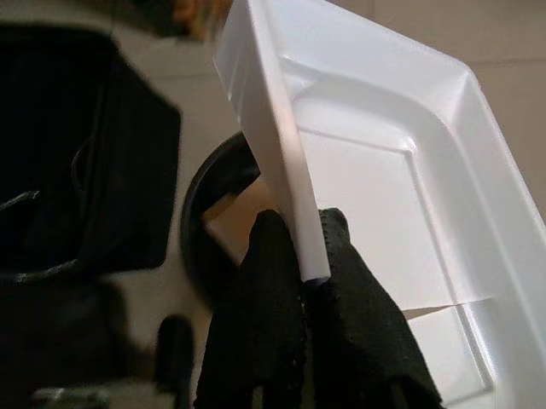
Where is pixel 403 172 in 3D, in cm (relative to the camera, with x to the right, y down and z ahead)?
(7.6, -1.7, 20.1)

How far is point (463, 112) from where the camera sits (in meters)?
0.205

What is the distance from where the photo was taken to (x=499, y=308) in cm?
17.9

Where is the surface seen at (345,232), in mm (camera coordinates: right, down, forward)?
(16, 7, 76)

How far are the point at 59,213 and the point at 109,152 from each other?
0.107m

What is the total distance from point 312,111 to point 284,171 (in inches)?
4.25

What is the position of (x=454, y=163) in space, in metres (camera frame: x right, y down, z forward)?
(0.105, -0.023, 0.199)

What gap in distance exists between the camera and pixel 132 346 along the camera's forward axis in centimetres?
60.9

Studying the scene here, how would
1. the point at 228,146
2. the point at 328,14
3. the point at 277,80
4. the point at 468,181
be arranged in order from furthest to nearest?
the point at 228,146 > the point at 468,181 > the point at 328,14 > the point at 277,80

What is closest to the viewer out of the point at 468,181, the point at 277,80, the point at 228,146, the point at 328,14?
the point at 277,80

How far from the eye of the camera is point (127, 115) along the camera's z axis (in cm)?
46.5

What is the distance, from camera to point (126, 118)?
46.3 centimetres

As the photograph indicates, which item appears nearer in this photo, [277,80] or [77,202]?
[277,80]

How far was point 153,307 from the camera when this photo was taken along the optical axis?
0.611 meters

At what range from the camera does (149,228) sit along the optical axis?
1.776 feet

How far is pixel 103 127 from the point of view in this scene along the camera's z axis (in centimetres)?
42.0

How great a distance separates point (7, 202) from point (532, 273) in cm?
55.9

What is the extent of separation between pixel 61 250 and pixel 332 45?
1.359 feet

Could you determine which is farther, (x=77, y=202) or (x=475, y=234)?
(x=77, y=202)

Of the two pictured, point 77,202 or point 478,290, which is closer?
point 478,290

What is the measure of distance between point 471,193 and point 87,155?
46.7 centimetres

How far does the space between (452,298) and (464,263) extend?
2.2cm

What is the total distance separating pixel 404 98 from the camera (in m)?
0.199
